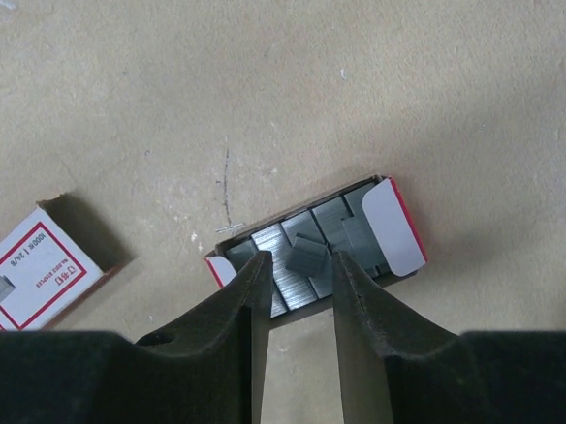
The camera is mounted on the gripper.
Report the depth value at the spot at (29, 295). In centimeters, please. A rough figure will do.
About 17 cm from the camera.
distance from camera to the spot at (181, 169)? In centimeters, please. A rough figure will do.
It's roughly 17 cm from the lens.
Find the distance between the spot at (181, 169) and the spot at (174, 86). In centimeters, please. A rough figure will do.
About 3 cm.
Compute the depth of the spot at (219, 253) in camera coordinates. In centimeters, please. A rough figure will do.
Estimated at 16 cm.
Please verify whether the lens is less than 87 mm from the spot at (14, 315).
No.
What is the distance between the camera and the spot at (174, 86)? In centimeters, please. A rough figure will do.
Its depth is about 17 cm.
